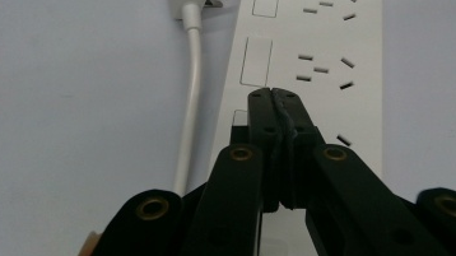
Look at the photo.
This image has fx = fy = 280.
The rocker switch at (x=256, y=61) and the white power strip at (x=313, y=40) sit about 1.4 inches from each other.
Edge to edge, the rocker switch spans 0.6 inches.
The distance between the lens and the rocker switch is 6.1 inches.
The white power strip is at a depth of 6.3 inches.
